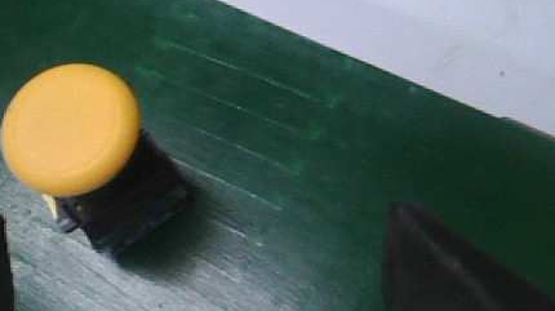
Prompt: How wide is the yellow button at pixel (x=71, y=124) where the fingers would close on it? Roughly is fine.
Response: 4 centimeters.

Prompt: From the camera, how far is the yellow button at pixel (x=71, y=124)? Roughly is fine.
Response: 17 centimeters.

